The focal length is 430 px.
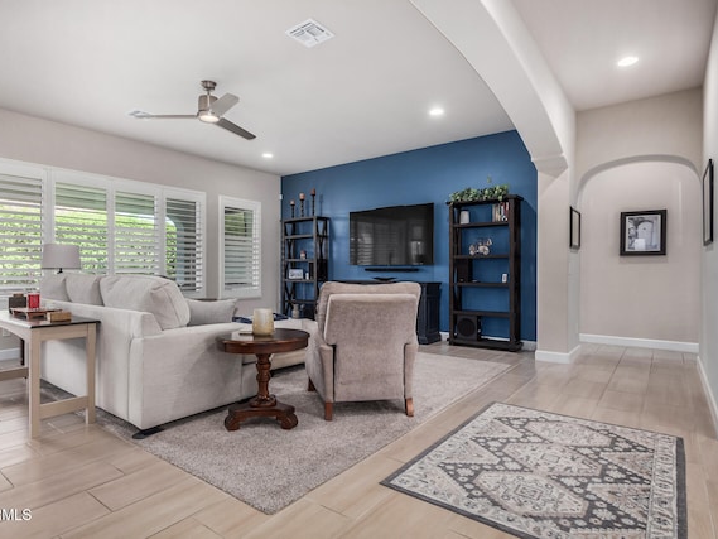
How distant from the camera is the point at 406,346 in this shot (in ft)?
9.88

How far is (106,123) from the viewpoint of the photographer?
5181mm

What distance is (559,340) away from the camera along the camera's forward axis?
15.7ft

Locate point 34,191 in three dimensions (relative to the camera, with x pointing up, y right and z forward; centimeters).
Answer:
(93, -386, 496)

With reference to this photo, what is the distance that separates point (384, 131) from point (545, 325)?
3151mm

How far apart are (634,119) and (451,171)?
225 centimetres

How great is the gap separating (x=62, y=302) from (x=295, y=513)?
9.54 ft

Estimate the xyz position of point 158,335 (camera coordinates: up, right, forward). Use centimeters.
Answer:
(-41, -126, 263)

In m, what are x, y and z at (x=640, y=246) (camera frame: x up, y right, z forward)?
(0.29, 3.59, 5.58)

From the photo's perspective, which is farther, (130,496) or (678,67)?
(678,67)

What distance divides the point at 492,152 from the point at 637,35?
2.43m

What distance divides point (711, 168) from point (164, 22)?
4.23 m

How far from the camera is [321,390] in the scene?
2964 mm

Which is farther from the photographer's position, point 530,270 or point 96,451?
point 530,270

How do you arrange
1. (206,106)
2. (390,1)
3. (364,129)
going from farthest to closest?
(364,129) > (206,106) > (390,1)

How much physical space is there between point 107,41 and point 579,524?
436 centimetres

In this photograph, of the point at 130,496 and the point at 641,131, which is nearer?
the point at 130,496

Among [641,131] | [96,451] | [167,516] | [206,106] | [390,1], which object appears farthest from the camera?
[641,131]

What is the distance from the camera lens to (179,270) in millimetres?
6439

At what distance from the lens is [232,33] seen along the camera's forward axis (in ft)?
10.7

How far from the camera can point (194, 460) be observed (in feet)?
7.36

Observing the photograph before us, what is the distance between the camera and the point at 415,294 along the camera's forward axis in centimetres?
300

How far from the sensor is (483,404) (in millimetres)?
3280
